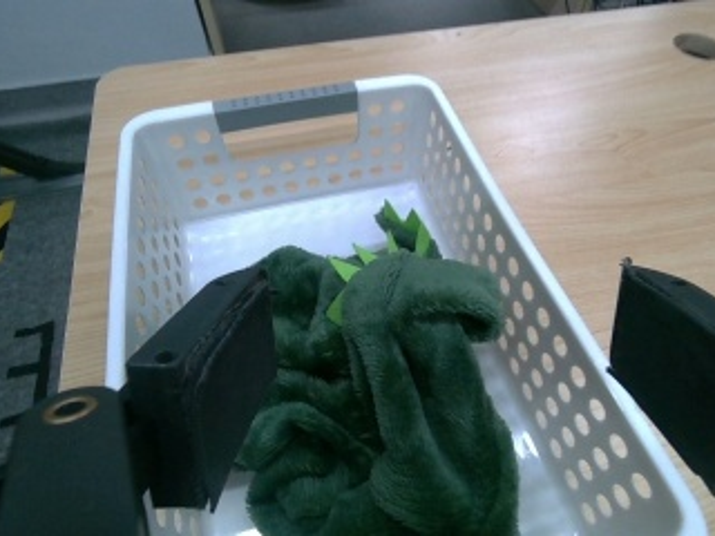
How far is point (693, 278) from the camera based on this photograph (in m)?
0.283

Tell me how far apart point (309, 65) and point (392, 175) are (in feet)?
0.546

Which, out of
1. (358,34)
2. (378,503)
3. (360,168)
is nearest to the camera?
(378,503)

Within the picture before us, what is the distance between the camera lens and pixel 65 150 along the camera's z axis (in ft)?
4.191

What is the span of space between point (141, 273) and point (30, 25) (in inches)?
52.68

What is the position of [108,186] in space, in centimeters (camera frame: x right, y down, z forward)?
(-16.8, -5.5, 34.1)

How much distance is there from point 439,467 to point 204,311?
105 mm

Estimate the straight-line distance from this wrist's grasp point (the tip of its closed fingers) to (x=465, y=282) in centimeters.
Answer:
6.6

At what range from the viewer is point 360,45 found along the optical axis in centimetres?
44.5

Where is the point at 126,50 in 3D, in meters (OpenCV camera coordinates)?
(-0.597, -0.566, 1.299)

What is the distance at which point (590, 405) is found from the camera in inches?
7.01

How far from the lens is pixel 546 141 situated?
14.19 inches

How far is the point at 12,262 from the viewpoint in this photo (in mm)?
1071

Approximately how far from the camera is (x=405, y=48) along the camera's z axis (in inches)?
17.44

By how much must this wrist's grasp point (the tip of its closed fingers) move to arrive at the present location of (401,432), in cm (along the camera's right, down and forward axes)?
(-0.4, 4.5, 4.2)

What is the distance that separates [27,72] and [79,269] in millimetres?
1297

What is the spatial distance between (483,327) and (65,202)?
4.065ft

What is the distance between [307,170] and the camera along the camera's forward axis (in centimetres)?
30.6

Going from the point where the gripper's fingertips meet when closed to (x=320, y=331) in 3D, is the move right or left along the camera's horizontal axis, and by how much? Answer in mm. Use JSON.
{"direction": "left", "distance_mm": 32}

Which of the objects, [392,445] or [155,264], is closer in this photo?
[392,445]

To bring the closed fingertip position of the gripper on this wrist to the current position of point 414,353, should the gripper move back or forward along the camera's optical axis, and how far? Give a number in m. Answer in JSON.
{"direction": "forward", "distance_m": 0.050}

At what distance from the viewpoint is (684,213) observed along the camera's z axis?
314mm

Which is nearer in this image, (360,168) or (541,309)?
(541,309)

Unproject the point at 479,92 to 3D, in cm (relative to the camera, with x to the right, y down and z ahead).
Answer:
(10.2, -14.7, 39.9)

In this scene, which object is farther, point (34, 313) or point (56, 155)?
point (56, 155)

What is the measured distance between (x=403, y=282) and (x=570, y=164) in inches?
9.34

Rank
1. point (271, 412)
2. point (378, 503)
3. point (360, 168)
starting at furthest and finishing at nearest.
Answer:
point (360, 168), point (271, 412), point (378, 503)
